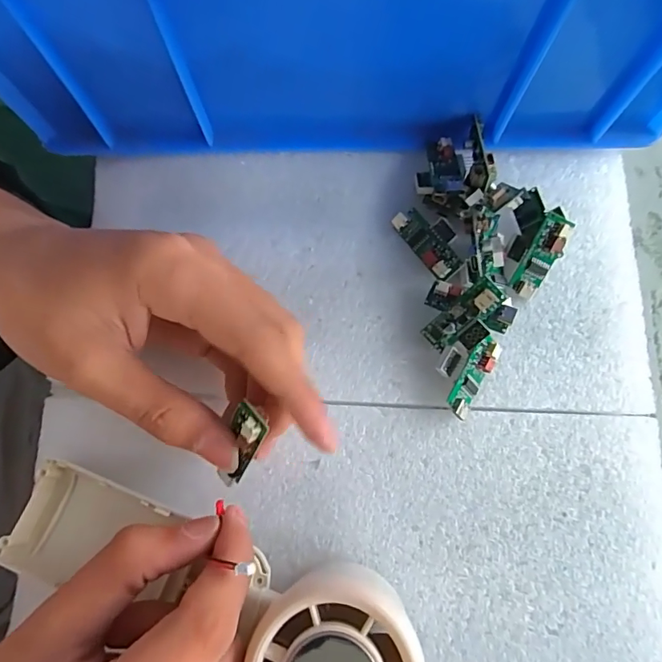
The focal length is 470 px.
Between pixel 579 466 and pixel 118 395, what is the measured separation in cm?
19.1

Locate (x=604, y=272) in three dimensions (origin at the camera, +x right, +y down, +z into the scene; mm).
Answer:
(133, -29, 228)

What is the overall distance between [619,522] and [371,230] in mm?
170

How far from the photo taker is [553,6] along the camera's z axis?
0.167 metres

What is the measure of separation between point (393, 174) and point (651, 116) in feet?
0.428

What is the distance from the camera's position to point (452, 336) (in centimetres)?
21.2

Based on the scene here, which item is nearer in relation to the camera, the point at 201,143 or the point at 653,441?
the point at 653,441

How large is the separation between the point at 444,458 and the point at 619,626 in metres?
0.095

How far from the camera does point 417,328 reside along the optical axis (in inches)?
8.66

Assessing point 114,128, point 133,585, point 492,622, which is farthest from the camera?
point 114,128

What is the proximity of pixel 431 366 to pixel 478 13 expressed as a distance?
0.141 m

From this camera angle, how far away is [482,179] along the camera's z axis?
22.0cm

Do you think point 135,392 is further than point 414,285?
No

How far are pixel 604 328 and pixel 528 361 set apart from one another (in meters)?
0.040

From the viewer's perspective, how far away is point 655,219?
10.73 inches

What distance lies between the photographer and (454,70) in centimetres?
20.6

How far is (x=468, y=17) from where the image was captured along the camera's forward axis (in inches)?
6.93

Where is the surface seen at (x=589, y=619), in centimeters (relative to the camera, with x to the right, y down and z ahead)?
(10.6, 11.8, 19.2)

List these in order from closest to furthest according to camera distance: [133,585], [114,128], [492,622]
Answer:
[133,585], [492,622], [114,128]

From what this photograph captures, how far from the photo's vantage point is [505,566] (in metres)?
0.197

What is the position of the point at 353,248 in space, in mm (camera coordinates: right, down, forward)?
(11, -41, 230)

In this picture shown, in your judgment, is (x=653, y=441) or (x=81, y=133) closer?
(x=653, y=441)

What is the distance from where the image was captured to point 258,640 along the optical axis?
14.4cm
